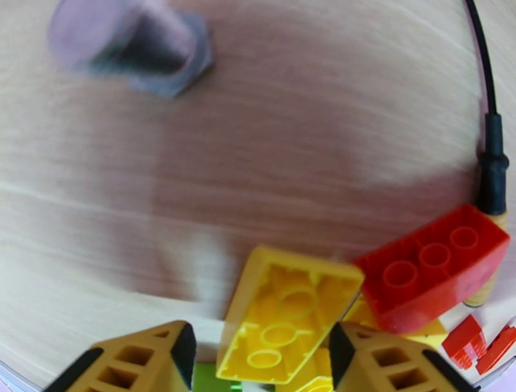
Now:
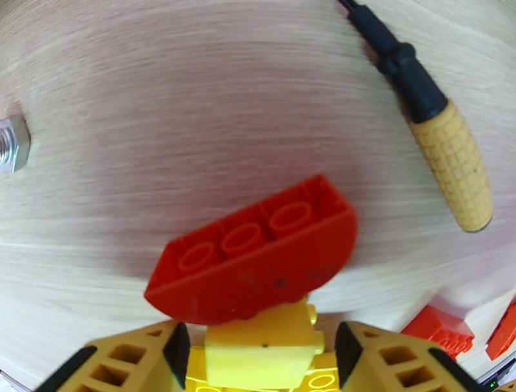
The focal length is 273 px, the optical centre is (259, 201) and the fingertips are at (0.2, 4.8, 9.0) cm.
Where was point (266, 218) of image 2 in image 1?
[446, 239]
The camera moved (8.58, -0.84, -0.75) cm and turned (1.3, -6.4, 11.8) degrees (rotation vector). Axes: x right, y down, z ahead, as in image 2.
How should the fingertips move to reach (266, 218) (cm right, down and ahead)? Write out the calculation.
Match in image 1: (446, 239)
Lens distortion: too large to triangulate
Estimated depth ≈ 8.5 cm
Right of the camera = (x - centre x) · depth / focal length = (266 - 259) · 8.5 / 273 = 0.2 cm
Down from the camera = (y - centre y) · depth / focal length = (218 - 201) · 8.5 / 273 = 0.5 cm
Offset = (right, down, depth) - fingertips = (0.2, 0.5, 8.5) - (0.2, 4.8, 9.0) = (0.0, -4.3, -0.5) cm
Between the fingers? no
